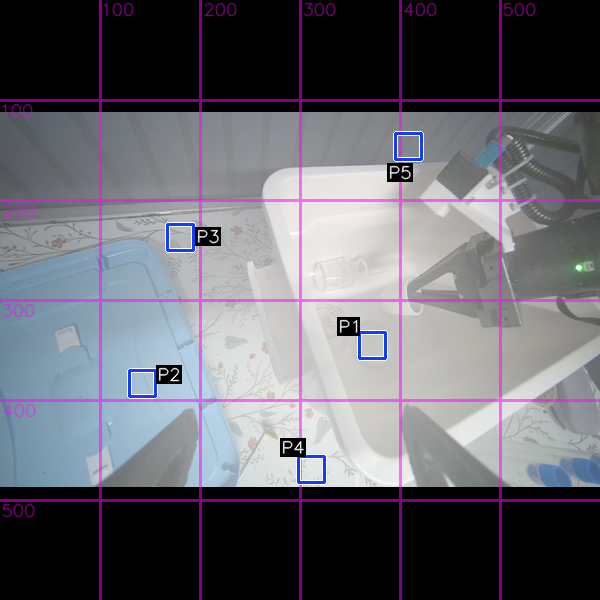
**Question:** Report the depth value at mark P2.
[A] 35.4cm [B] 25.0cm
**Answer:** [B]

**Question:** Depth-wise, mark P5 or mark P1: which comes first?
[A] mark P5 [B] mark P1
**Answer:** [B]

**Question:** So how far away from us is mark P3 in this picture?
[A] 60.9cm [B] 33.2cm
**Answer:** [B]

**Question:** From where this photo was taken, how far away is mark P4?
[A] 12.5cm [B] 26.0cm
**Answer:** [B]

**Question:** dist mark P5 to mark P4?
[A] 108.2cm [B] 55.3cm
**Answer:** [B]

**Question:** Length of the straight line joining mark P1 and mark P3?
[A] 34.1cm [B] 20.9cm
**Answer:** [A]

